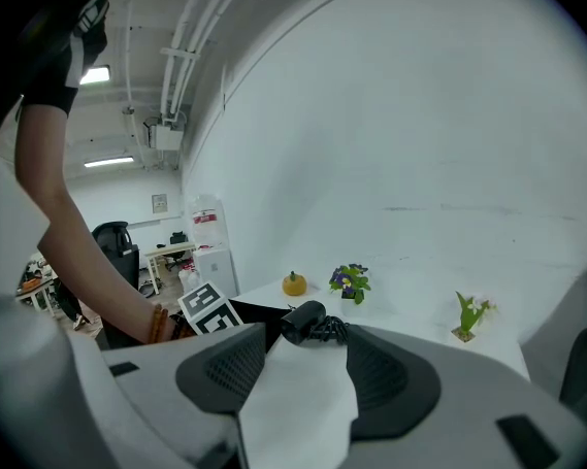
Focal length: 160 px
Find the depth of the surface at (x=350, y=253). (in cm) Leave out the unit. 48.9
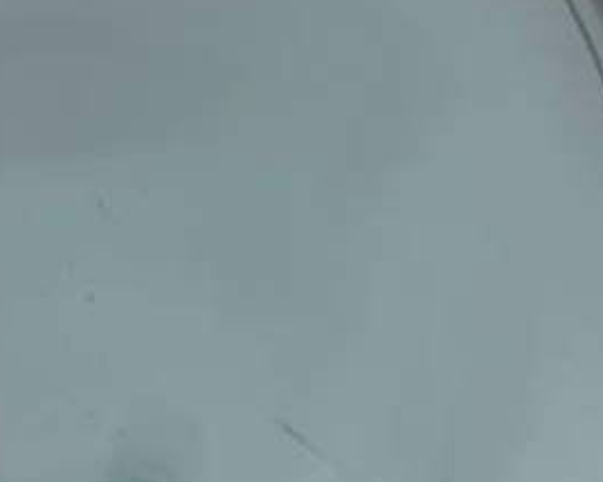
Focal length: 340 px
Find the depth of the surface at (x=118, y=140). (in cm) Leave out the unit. 32.2
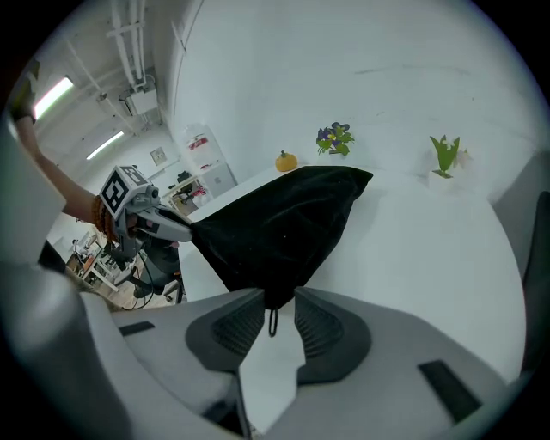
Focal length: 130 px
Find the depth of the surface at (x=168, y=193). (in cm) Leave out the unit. 258.5
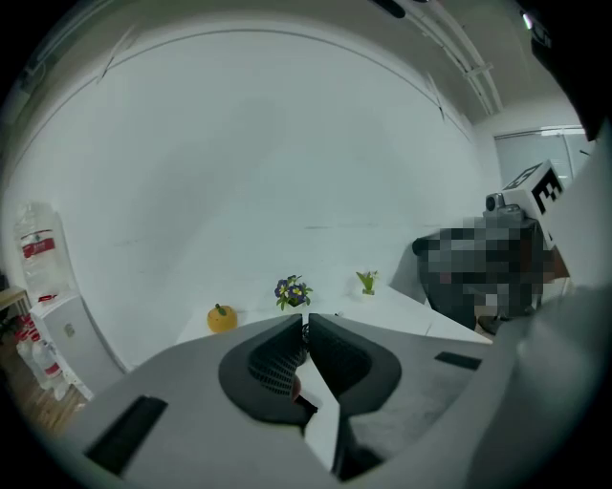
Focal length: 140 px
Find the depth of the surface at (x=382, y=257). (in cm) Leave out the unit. 65.5
